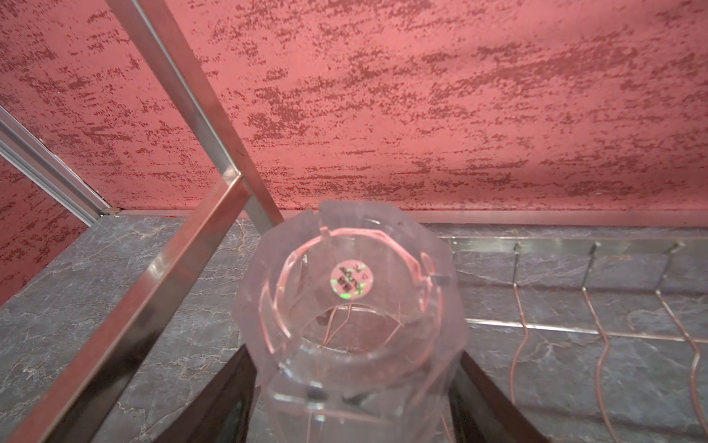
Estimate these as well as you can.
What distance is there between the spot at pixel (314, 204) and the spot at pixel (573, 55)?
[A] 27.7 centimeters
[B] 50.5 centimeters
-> A
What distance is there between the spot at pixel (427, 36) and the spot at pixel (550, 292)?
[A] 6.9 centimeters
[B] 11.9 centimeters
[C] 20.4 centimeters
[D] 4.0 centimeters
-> C
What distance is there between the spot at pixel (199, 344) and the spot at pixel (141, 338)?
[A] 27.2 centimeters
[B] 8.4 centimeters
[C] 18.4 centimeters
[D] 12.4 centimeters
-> C
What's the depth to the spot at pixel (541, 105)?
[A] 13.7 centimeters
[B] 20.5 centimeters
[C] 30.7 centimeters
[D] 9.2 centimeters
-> B
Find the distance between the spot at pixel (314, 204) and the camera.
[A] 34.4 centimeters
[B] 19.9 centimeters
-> A
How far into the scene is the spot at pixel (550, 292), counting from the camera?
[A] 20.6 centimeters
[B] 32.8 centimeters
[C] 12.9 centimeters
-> A
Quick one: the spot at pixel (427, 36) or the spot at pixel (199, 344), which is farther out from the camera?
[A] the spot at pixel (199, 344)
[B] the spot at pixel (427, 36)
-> A
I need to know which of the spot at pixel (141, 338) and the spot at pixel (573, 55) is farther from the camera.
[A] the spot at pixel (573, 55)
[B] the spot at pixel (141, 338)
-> A
